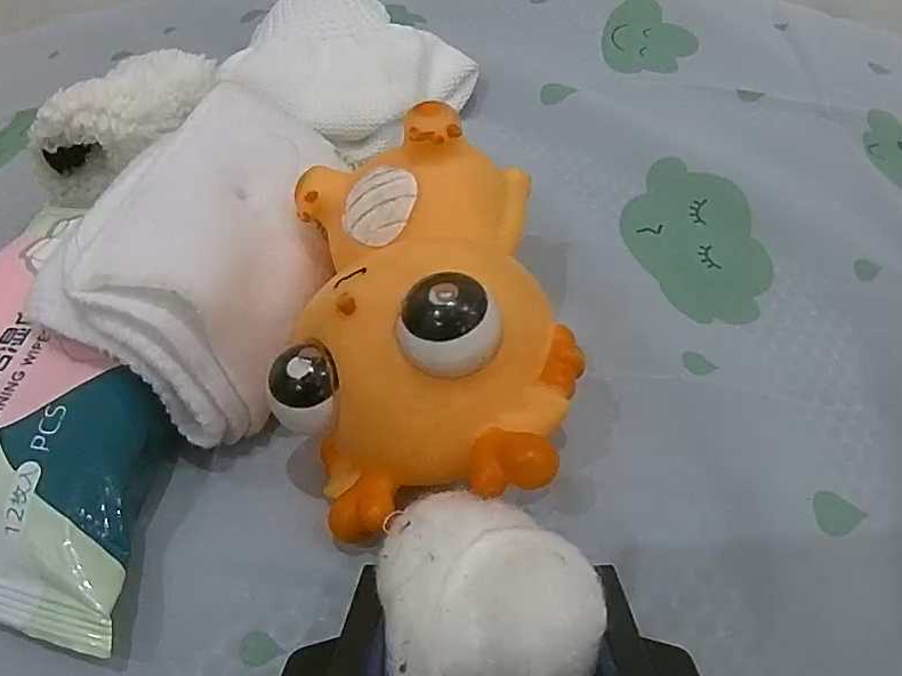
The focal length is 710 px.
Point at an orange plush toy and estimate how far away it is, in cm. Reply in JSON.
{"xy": [432, 363], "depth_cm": 11.2}
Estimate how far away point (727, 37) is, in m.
0.285
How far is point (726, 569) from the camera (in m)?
0.127
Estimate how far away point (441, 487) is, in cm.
12.7
